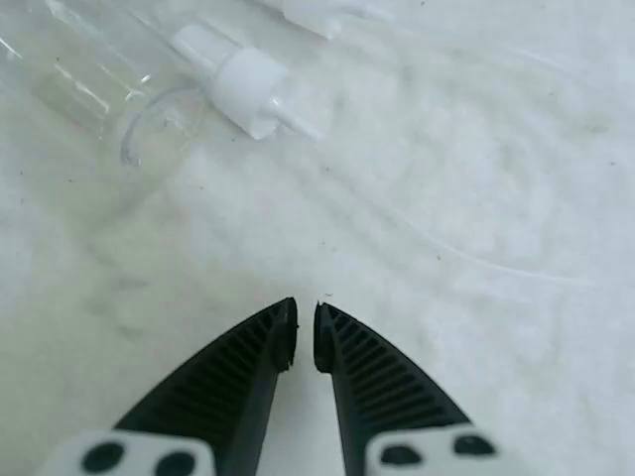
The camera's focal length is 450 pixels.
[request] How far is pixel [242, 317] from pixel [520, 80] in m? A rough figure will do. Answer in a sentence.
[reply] The distance is about 0.12 metres.
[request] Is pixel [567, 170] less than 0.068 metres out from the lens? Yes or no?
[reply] No.
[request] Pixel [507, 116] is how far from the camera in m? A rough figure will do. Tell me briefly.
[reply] 0.15 metres or so.
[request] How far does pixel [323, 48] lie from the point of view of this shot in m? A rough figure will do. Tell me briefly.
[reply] About 0.16 metres from the camera.
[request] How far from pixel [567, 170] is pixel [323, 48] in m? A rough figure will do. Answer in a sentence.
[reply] It comes to 0.09 metres.
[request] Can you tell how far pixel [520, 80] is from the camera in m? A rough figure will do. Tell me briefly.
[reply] About 0.15 metres from the camera.
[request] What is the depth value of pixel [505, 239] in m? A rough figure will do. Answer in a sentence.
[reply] Its depth is about 0.14 metres.
